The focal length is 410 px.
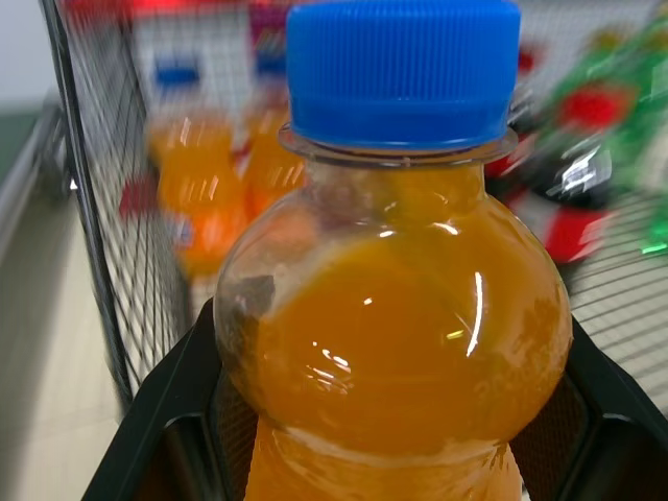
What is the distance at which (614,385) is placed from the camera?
2.47 inches

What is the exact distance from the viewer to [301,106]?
0.061 metres

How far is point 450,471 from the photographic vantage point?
6.6 centimetres

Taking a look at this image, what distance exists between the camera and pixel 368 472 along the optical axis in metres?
0.066

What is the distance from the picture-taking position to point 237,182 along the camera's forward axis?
11.71 inches

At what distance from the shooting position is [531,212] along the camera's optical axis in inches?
9.58

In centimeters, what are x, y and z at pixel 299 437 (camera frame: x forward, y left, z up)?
(6.4, 0.5, -2.9)

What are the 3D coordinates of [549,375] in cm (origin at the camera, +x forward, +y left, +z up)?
(6.3, -3.3, -1.9)

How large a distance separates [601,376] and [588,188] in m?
0.198

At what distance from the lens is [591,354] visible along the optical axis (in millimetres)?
68

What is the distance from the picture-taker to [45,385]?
0.834 ft

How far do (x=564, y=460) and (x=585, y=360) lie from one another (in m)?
0.016

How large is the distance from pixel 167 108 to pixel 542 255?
26.0cm

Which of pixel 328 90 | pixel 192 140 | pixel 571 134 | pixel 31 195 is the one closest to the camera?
pixel 328 90

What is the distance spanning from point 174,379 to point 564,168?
235 millimetres

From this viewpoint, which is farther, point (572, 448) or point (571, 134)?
point (571, 134)

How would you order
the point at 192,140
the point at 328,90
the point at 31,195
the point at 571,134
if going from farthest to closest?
the point at 31,195, the point at 192,140, the point at 571,134, the point at 328,90

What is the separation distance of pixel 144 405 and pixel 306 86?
0.053m

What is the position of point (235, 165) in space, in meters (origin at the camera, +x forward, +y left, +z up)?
(0.294, 0.070, 0.062)

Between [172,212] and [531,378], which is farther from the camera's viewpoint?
[172,212]

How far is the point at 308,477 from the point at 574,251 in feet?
0.755

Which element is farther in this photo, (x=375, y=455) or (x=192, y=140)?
(x=192, y=140)

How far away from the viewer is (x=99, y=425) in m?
0.235
